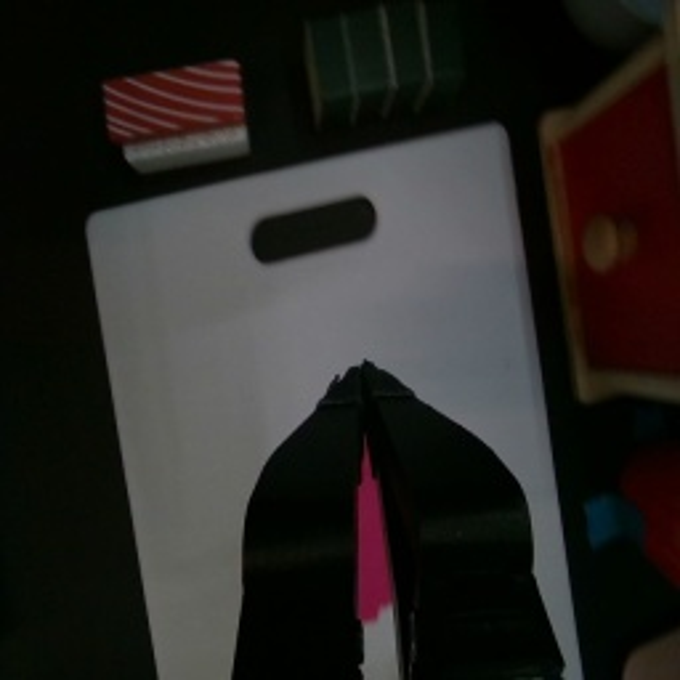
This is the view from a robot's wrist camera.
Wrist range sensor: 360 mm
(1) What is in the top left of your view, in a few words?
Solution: A red block with white stripes
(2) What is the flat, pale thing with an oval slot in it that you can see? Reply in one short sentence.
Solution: It looks like a white cutting board.
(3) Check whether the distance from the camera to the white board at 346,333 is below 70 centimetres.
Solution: Yes.
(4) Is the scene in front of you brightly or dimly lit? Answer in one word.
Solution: Dimly
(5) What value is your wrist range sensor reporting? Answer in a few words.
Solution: 360 mm
